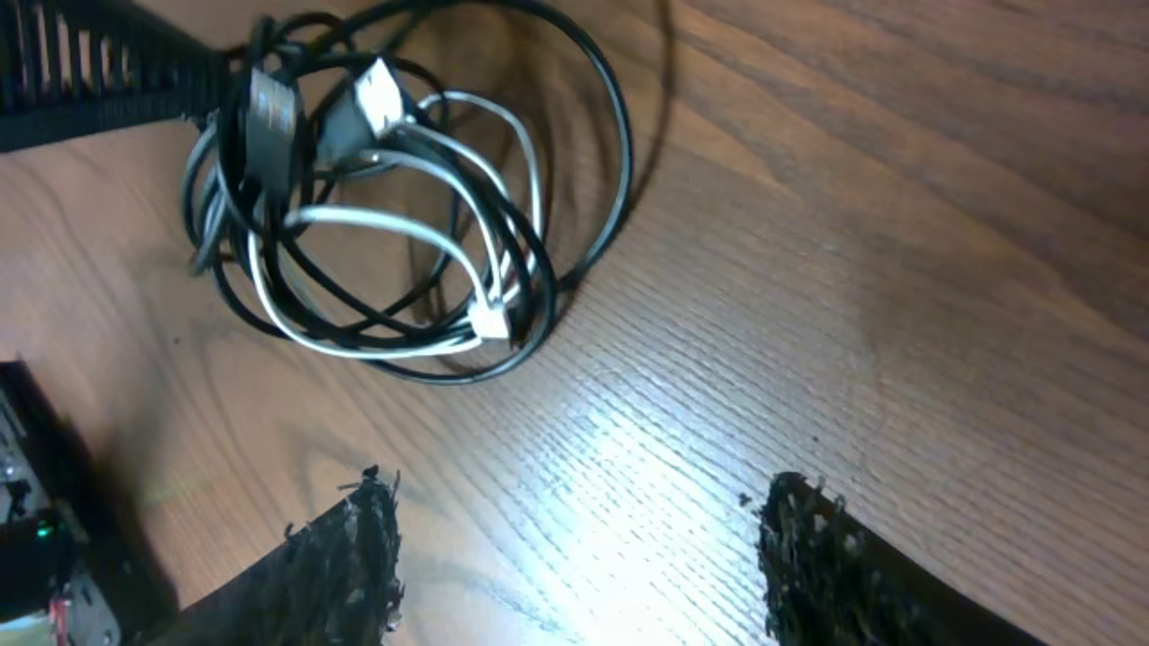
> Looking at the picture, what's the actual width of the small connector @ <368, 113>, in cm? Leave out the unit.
1.7
